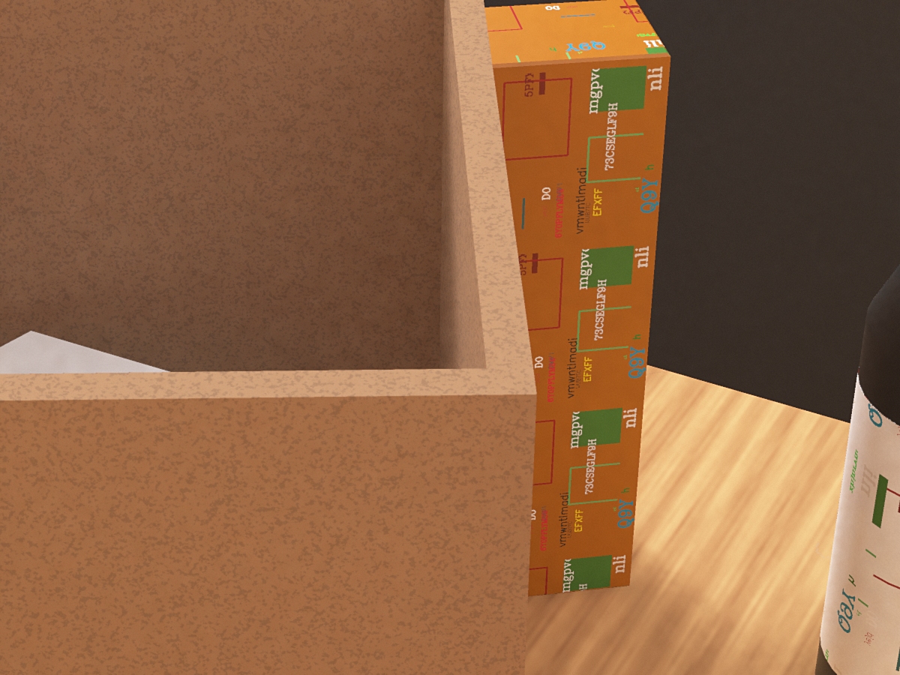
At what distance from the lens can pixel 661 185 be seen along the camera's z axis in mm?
1096

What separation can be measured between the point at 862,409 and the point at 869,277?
52.3 centimetres

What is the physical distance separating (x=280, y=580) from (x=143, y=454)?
0.117 ft

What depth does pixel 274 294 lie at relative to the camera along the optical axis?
56.2cm

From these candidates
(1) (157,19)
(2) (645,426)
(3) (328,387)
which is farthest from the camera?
(2) (645,426)

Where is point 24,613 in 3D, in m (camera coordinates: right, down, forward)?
(-0.076, 0.049, 0.372)

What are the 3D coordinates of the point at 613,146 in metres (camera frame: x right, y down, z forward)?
(0.045, -0.052, 0.565)

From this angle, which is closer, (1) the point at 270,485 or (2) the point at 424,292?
(1) the point at 270,485

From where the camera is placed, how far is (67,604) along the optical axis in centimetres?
37.1

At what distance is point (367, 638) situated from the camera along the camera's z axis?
378mm

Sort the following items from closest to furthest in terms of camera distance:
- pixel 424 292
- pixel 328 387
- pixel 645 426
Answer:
pixel 328 387, pixel 424 292, pixel 645 426

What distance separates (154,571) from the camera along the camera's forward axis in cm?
36.8

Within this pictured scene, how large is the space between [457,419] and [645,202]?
0.23 m

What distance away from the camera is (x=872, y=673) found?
1.913 feet

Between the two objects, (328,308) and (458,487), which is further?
(328,308)

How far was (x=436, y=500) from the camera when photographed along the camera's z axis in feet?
1.19

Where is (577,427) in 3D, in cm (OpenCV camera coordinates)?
(3.8, 2.7, 61.4)

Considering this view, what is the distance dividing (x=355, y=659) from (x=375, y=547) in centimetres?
2.6

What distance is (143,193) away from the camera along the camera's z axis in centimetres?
54.4

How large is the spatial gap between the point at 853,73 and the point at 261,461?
0.71 meters

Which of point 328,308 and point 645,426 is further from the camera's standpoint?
point 645,426

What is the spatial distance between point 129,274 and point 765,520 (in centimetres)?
23.9

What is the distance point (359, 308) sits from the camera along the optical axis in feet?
1.86
